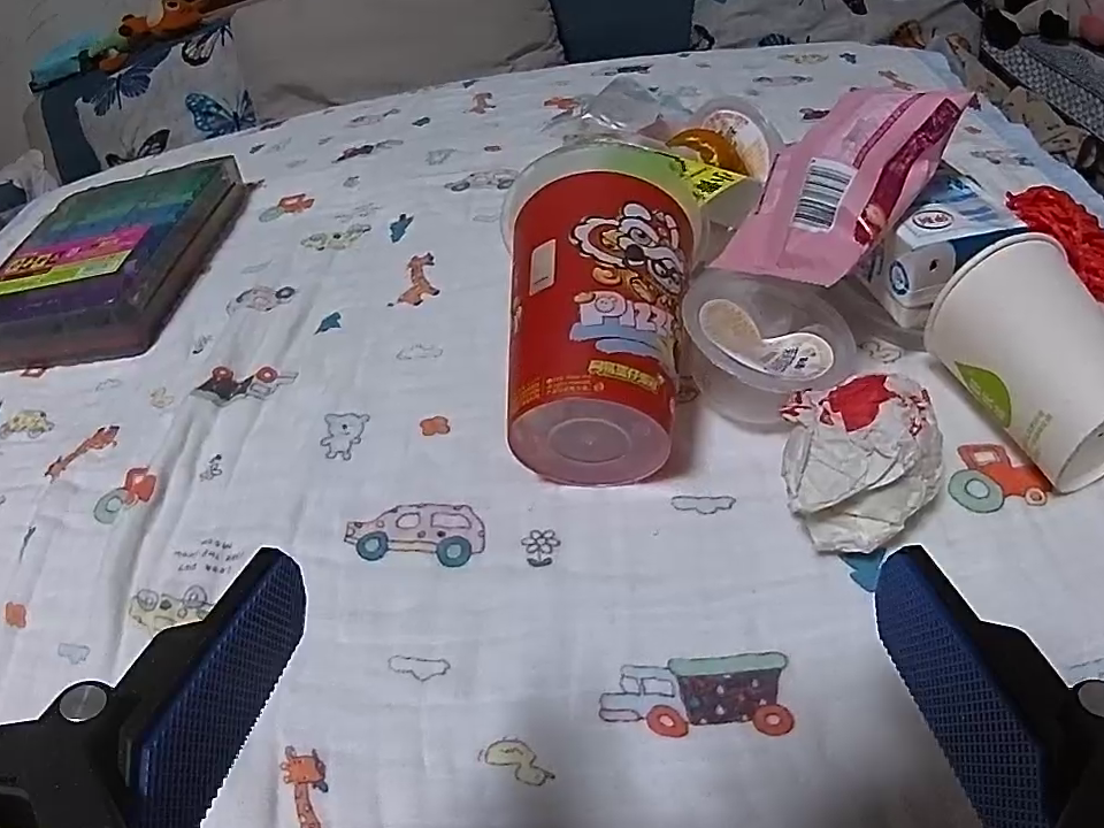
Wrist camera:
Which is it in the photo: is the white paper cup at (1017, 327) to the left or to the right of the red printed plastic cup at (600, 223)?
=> right
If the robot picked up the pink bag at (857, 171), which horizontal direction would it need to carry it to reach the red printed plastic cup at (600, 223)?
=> left
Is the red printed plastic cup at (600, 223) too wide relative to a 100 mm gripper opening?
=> no
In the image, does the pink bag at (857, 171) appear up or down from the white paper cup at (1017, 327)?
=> up
